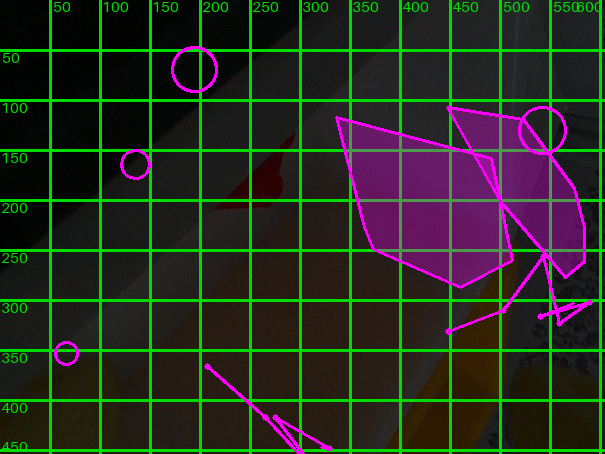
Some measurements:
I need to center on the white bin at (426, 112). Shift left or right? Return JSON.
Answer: {"estimate": "right"}
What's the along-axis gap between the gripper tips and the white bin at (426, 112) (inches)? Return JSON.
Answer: {"estimate_in": 3.5}
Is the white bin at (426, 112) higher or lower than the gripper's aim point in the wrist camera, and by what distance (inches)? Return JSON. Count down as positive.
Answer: {"down_in": -0.9}
